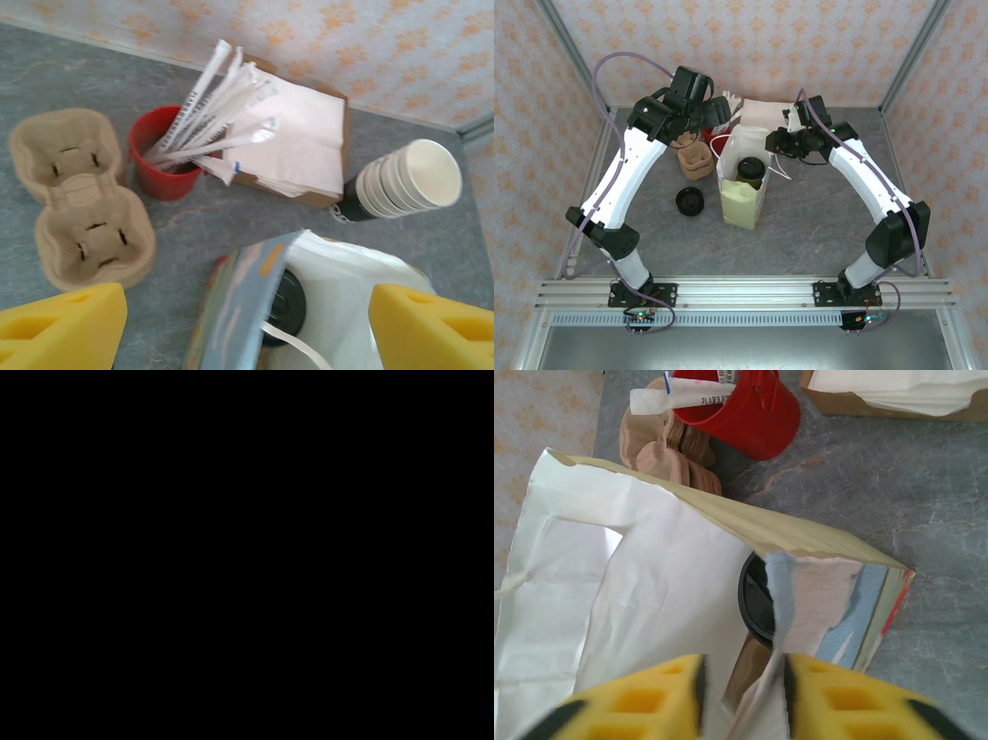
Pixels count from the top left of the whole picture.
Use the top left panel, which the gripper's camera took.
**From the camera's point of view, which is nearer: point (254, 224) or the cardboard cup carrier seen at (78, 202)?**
cardboard cup carrier seen at (78, 202)

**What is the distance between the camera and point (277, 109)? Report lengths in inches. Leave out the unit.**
20.4

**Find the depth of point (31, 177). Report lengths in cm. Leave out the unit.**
31.4

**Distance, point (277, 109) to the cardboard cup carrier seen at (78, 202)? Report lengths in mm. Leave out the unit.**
340

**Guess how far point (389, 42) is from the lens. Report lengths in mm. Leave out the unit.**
507

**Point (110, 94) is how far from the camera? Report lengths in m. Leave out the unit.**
0.476

